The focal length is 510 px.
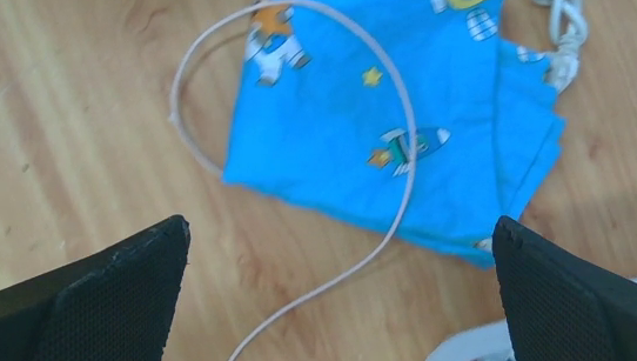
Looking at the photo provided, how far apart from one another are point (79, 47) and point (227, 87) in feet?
0.318

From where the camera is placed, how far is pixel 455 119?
321 millimetres

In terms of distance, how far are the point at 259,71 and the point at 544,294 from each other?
23.8cm

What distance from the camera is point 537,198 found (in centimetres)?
34.4

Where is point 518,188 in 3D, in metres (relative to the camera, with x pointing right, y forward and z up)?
(0.132, 0.324, -0.005)

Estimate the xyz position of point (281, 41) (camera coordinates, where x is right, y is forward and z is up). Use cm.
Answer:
(-2.2, 30.6, 8.4)

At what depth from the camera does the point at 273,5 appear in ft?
1.003

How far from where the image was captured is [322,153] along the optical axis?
0.312 metres

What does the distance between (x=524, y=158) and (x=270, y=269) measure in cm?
18.3

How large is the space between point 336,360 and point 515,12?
26.9 cm

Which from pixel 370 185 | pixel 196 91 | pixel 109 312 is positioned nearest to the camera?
pixel 109 312

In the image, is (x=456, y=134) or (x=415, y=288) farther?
(x=415, y=288)

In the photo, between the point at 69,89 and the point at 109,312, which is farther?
the point at 69,89

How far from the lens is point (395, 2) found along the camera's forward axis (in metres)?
0.303

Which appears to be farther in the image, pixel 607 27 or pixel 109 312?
pixel 607 27

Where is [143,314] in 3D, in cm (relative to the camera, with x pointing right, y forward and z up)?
(-4.0, 12.3, -3.1)

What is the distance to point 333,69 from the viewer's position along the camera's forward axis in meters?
0.313

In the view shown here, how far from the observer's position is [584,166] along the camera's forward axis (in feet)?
1.126

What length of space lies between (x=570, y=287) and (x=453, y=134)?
241 millimetres

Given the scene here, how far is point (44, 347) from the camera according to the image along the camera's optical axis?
3.40 inches

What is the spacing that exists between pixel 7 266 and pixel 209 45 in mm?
190

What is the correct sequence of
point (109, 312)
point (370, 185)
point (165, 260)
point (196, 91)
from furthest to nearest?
point (196, 91) → point (370, 185) → point (165, 260) → point (109, 312)

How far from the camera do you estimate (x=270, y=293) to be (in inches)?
13.47
